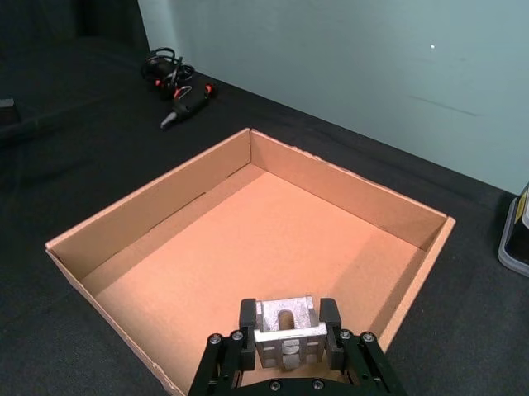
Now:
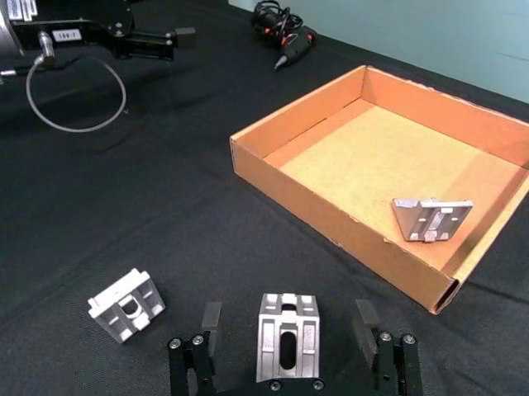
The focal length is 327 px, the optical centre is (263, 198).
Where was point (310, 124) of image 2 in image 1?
[180, 204]
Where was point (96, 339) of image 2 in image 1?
out of view
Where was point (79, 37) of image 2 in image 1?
out of view
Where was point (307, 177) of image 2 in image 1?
[160, 283]
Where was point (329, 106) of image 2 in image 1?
[205, 179]
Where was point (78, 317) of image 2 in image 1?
out of view
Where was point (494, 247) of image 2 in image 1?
hidden
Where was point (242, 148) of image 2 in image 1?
[56, 261]
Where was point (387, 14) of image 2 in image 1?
[307, 56]
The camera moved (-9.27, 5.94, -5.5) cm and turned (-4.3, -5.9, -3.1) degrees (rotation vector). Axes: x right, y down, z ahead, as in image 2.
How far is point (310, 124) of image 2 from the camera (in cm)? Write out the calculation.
Match in image 1: (180, 204)
Lens distortion: small
With the camera's turn undone = (180, 204) rotated by (4.3, 5.9, 3.1) degrees = (215, 176)
Parallax in x = 215 - 310 = -95 px
Pixels from centre = 215 - 263 = -48 px
Depth = (focal length * move right - pixels from centre * move ahead) / parallax = (327 * (-9.27) - (-48) * (-5.5)) / (-95) = (-3031.29 - 264) / (-95) = -3295.29 / (-95) = 34.7 cm
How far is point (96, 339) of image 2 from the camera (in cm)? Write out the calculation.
Match in image 1: out of view, so can't triangulate
Estimated depth ~ 20.3 cm
